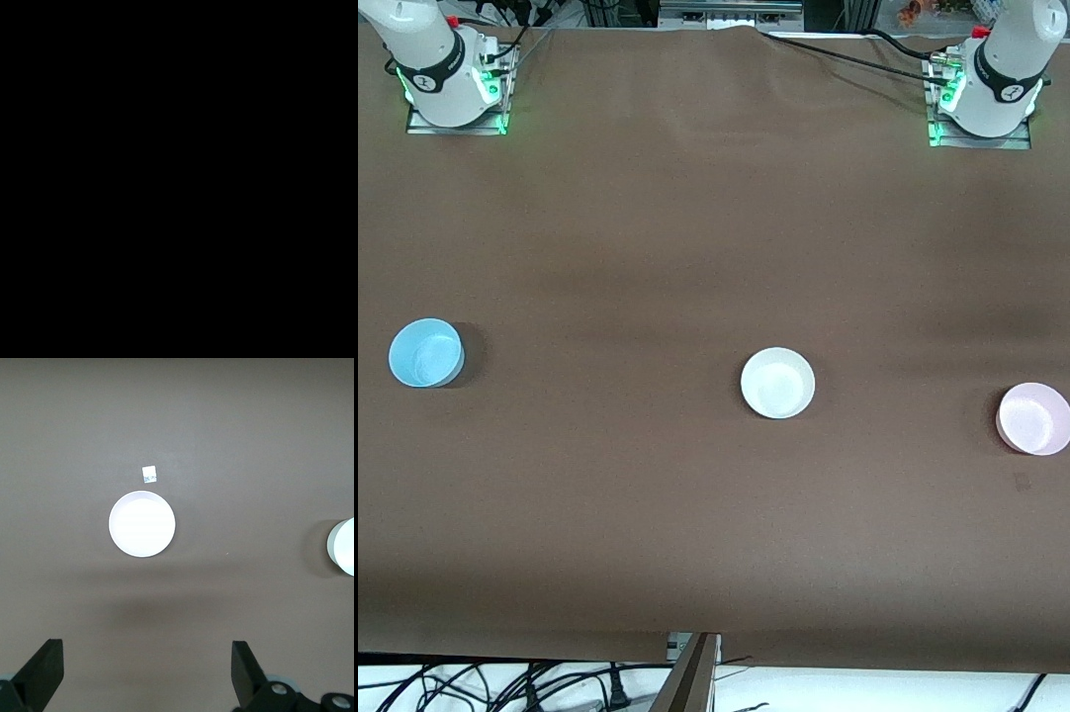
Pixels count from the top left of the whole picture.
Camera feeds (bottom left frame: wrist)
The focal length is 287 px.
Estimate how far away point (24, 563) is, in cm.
56.2
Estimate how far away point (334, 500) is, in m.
0.56
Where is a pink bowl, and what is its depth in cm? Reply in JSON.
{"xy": [142, 524], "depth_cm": 55.5}
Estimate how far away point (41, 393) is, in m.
0.52
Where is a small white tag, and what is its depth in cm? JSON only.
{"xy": [149, 473], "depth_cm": 54.5}
